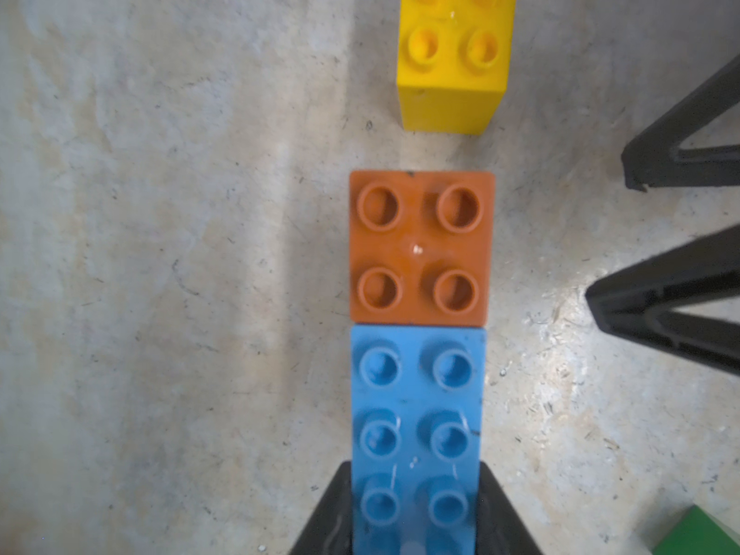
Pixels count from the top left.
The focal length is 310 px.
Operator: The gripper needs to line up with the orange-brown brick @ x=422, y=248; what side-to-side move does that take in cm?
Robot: 0.4 to the right
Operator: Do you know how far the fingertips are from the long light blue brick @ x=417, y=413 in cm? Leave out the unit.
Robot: 3.8
